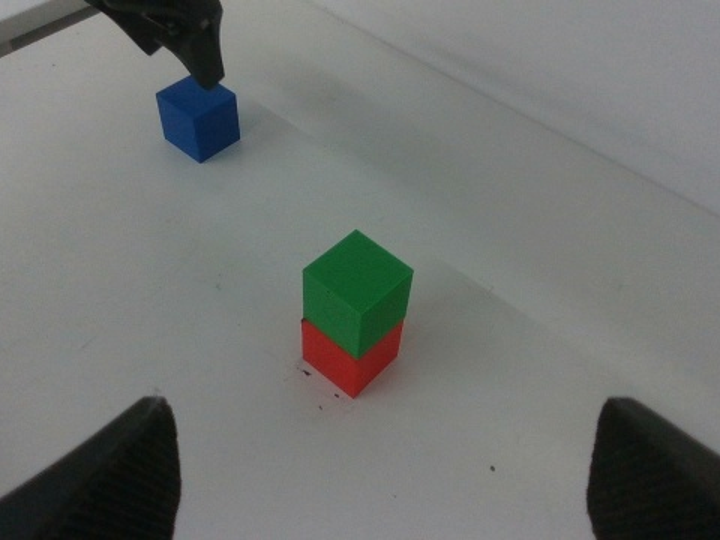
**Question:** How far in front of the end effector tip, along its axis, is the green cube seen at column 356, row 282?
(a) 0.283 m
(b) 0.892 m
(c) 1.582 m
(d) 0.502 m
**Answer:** (a) 0.283 m

